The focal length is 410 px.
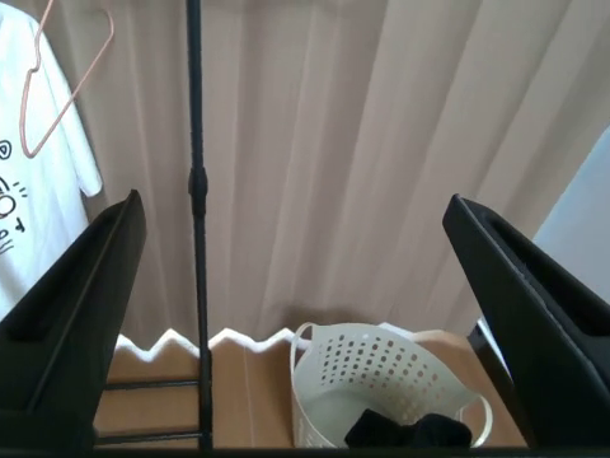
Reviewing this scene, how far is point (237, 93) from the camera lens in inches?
34.68

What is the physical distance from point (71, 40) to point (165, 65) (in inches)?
6.60

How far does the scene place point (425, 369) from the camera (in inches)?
44.59

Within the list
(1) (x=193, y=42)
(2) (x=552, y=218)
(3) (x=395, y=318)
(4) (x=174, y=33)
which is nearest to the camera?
(1) (x=193, y=42)

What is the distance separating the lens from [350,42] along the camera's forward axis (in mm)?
813

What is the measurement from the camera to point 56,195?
2.613ft

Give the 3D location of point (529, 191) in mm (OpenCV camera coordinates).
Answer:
(601, -102, 1171)

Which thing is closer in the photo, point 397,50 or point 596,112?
point 397,50

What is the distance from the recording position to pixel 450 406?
1.049m

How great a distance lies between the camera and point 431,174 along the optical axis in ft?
3.499

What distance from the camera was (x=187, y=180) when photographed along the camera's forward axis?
0.945 meters

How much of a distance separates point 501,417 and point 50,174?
1447 mm

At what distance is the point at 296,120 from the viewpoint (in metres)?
0.888

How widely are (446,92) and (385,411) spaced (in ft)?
2.994

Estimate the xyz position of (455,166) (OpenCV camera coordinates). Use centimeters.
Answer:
(37.0, -15.6, 106.3)

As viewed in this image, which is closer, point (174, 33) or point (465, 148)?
point (174, 33)

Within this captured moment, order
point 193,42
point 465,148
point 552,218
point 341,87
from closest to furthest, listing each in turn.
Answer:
point 193,42
point 341,87
point 465,148
point 552,218

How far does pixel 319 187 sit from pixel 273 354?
0.658 metres

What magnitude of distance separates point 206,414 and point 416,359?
60.7cm

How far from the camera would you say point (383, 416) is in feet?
4.147

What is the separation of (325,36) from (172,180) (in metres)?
0.460

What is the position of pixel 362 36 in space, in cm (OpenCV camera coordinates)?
(11.0, -37.0, 80.7)

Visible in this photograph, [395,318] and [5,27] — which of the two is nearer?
[5,27]
